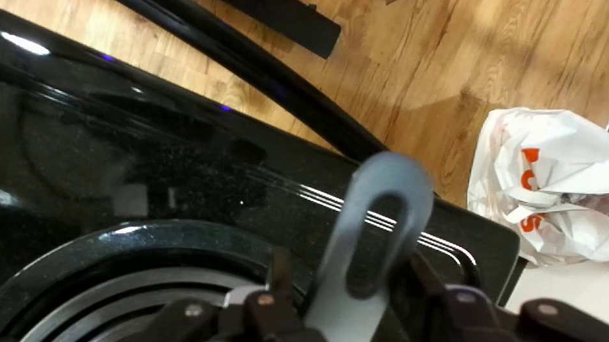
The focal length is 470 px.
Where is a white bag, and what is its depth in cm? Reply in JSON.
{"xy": [572, 186], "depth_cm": 101.2}
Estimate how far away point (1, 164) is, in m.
0.219
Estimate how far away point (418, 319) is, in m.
0.143
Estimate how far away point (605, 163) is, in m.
0.990
